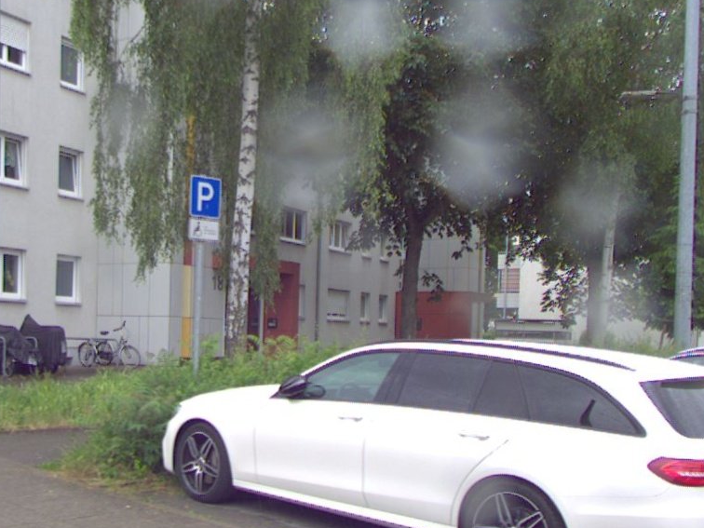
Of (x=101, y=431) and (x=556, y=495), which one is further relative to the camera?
(x=101, y=431)

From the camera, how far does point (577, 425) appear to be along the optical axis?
5804 mm

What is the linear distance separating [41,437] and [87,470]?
213 cm

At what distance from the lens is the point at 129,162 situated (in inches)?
524

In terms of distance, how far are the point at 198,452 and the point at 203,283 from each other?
54.5ft

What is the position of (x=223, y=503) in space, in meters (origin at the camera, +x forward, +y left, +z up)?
(7.52, 1.06, -1.91)

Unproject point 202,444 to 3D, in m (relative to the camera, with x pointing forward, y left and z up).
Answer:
(7.97, 1.31, -1.53)

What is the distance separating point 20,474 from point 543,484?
469 centimetres

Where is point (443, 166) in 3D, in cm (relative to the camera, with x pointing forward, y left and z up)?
(2575, -231, 246)

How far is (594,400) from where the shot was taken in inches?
231

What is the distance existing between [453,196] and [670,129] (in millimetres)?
6066

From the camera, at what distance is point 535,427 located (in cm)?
593

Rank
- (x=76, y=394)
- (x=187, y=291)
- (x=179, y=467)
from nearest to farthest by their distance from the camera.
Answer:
(x=179, y=467)
(x=76, y=394)
(x=187, y=291)

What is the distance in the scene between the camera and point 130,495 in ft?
24.3

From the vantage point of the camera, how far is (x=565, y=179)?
2623 cm

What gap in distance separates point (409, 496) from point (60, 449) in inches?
152

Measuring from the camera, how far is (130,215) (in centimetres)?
1444

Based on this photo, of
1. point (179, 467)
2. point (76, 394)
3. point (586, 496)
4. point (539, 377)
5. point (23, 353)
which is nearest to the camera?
point (586, 496)

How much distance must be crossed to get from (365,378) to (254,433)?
3.52ft

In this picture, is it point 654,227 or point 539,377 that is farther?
point 654,227

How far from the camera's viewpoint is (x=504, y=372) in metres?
6.17

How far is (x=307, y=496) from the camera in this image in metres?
6.97

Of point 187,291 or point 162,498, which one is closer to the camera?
point 162,498
